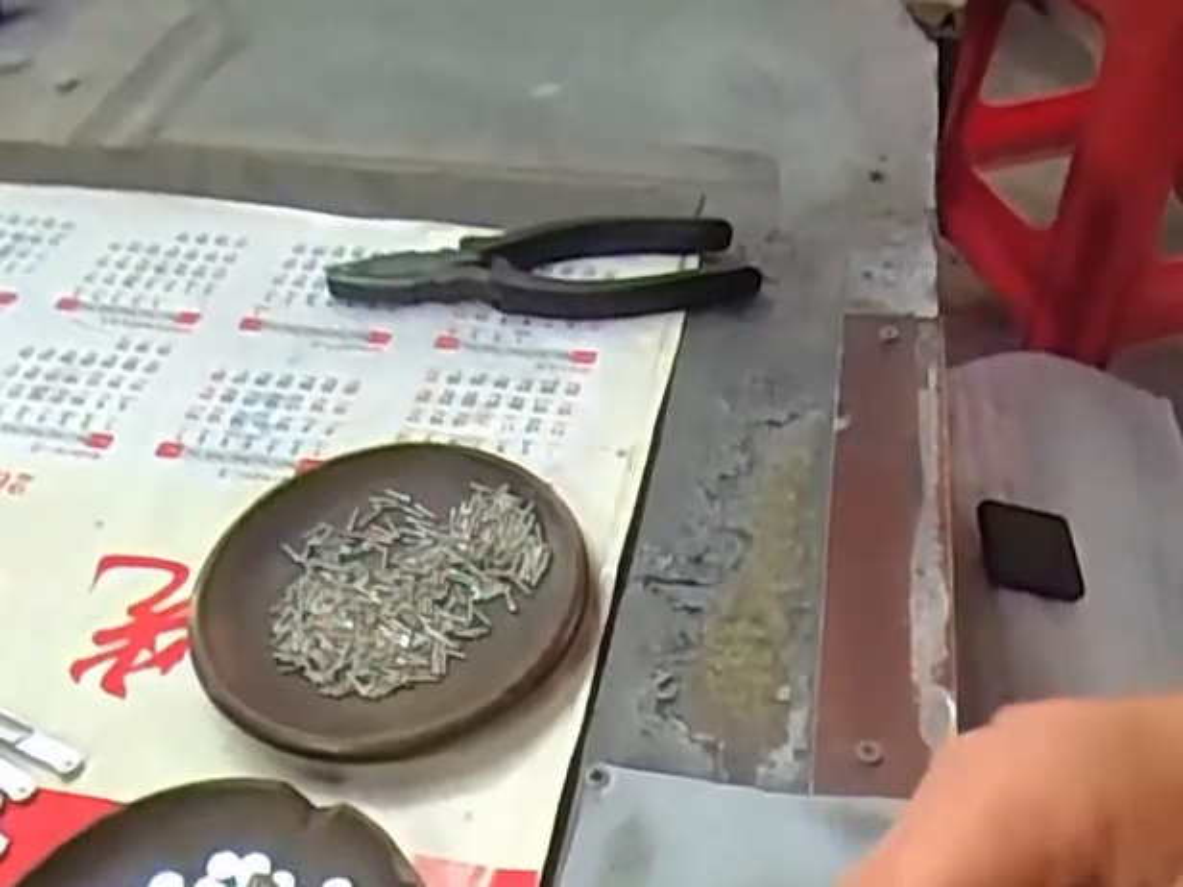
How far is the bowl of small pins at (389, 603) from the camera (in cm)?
36.1
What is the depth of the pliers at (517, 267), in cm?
47.1
